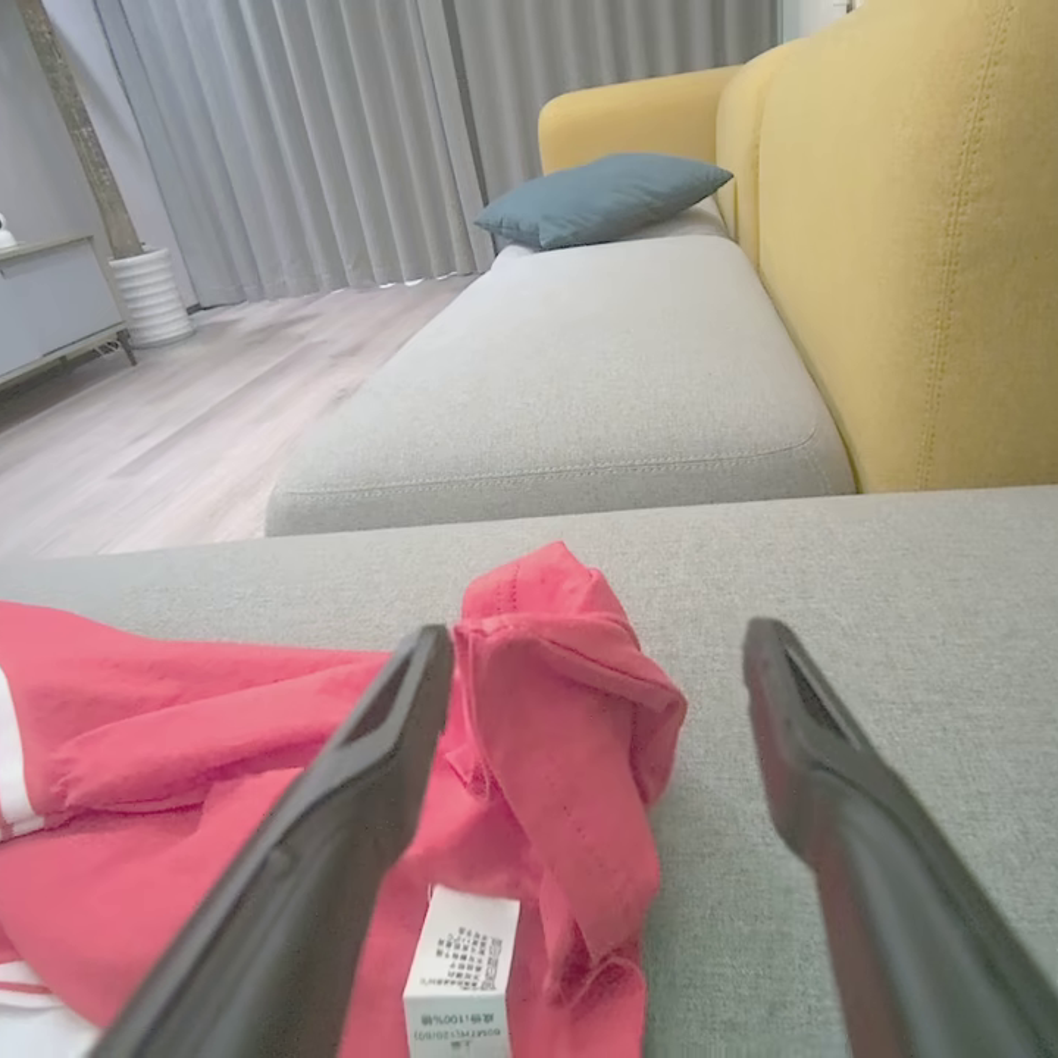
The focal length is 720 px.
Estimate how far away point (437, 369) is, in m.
0.83
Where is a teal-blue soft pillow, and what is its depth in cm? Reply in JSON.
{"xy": [589, 203], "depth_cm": 155.4}
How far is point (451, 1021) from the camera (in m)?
0.18
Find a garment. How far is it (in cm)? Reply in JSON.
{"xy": [60, 781], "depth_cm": 26.6}
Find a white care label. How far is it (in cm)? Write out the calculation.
Position in the image: (465, 945)
Edges: (411, 970), (507, 977)
Apparent size = √((507 − 411)² + (977 − 970)²) = 96 px
Actual size ≈ 2.5 cm
Depth = focal length × actual size / apparent size = 720 × 2.5 / 96 = 18.8 cm
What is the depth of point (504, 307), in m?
1.06
